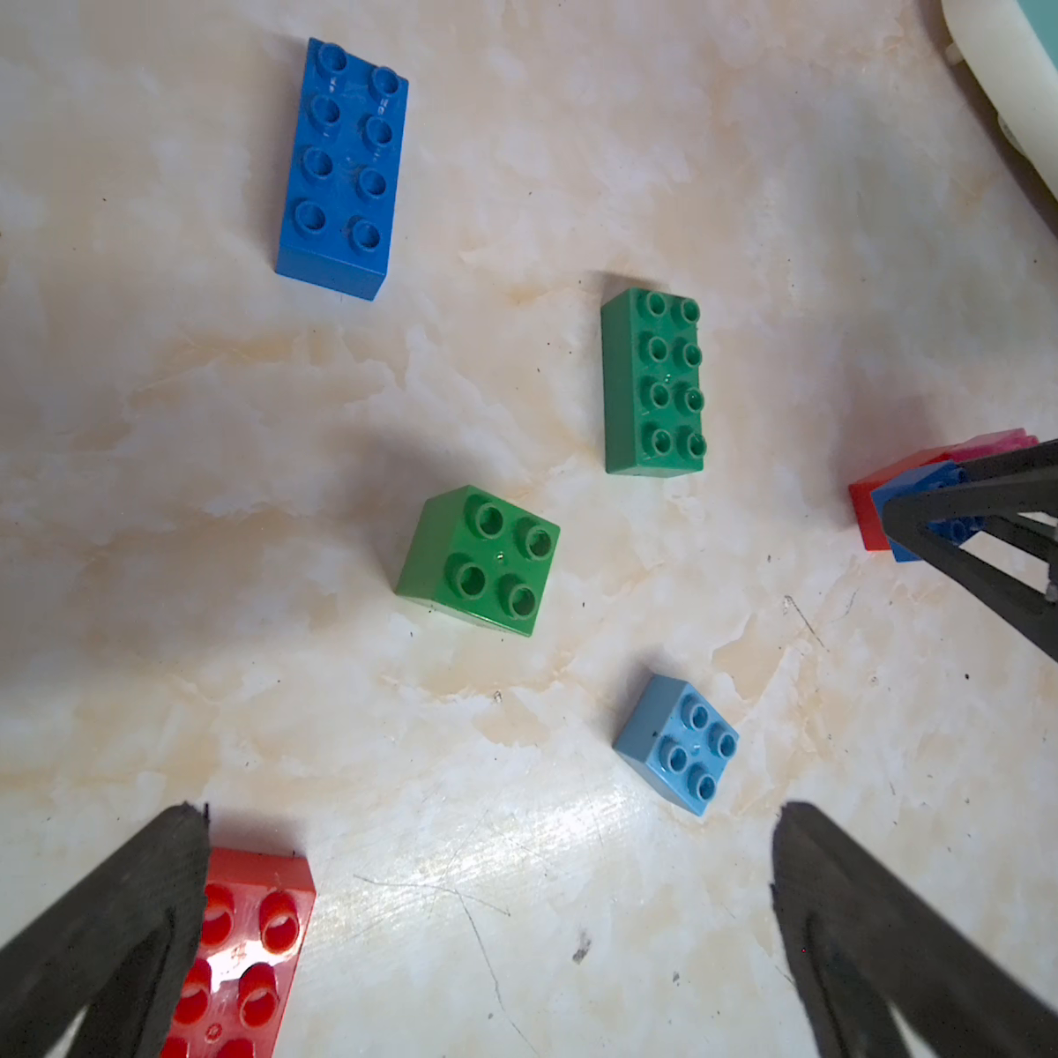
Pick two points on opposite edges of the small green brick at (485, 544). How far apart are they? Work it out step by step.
Actual size ≈ 3.2 cm
Opposite edges: (461, 617), (501, 500)
Size in pixels = √((501 - 461)² + (617 - 500)²) = 124 px
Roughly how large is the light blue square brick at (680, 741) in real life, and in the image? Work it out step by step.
Actual size ≈ 3.4 cm
Opposite edges: (654, 787), (705, 700)
Size in pixels = √((705 - 654)² + (787 - 700)²) = 101 px
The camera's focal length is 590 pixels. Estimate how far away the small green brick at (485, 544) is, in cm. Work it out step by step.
Distance = focal length · actual size / size in pixels = 590 · 3.2 / 124 = 15.2 cm
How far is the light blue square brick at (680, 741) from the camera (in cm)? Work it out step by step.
Distance = focal length · actual size / size in pixels = 590 · 3.4 / 101 = 19.9 cm
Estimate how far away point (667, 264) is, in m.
0.25
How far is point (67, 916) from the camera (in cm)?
7.4
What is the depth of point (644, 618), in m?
0.23
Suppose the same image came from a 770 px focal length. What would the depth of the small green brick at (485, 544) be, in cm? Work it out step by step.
Distance = focal length · actual size / size in pixels = 770 · 3.2 / 124 = 19.9 cm
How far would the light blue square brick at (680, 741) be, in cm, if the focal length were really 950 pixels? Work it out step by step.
Distance = focal length · actual size / size in pixels = 950 · 3.4 / 101 = 32.0 cm
